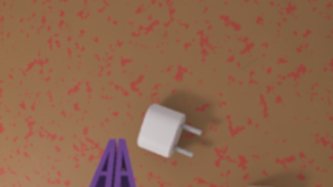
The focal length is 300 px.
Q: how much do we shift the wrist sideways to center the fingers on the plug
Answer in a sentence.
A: The lateral shift required before the jaws line up with the plug is 3.1 cm to the right.
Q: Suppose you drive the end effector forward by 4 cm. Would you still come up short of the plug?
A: Yes
